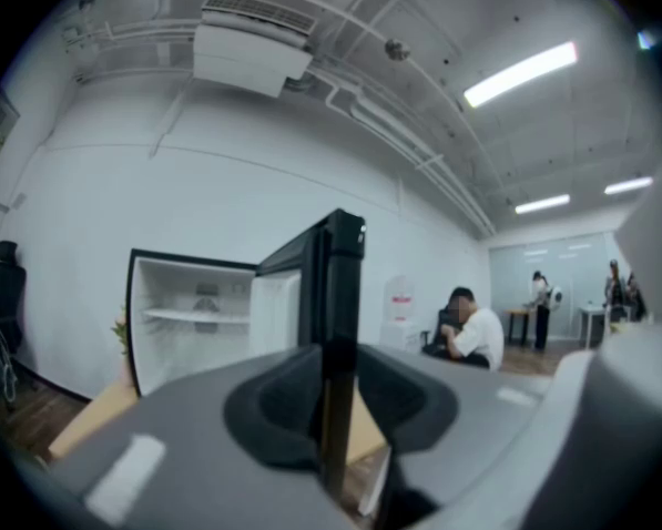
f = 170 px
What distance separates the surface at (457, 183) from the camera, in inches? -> About 79.4 in.
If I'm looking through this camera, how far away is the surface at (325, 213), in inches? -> The surface at (325, 213) sits about 59.7 in away.
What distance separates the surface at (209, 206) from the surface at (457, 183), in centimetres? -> Around 309.7 cm.
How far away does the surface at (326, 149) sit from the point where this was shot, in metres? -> I'd estimate 1.611 m.
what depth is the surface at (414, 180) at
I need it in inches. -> 95.9 in from the camera.
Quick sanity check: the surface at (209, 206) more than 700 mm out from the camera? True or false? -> True.
